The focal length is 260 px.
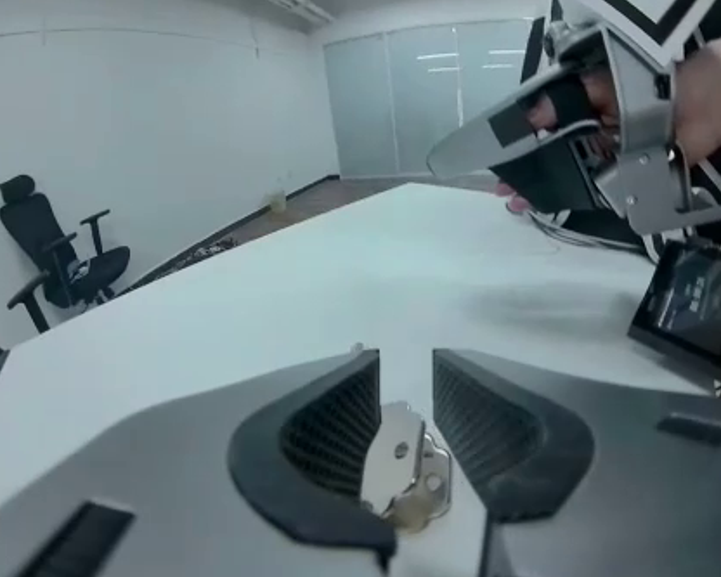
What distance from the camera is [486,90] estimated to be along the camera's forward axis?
280.0 cm

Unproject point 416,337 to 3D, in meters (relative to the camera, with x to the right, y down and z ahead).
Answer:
(0.048, 0.044, 0.230)

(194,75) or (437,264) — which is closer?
(437,264)

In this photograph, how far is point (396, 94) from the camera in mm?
3304

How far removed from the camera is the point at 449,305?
0.252 m

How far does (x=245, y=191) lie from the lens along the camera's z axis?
2.883m

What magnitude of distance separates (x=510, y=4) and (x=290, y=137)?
3.845 m

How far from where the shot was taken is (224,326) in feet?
0.951

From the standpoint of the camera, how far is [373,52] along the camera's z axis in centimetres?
302.7

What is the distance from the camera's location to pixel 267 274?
1.225ft

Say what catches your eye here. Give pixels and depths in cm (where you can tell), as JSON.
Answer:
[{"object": "small silver metal clip", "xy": [409, 466]}, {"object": "white counter", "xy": [371, 274], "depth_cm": 32.8}]

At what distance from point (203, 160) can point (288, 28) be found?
253.4cm

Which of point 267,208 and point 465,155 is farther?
point 267,208

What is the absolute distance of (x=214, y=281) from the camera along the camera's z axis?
38.3 cm

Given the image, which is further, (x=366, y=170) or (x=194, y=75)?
(x=366, y=170)

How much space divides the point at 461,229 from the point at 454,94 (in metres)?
3.973

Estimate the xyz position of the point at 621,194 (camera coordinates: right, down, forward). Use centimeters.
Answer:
(14.2, -4.4, 9.4)

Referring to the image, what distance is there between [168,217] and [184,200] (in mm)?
230
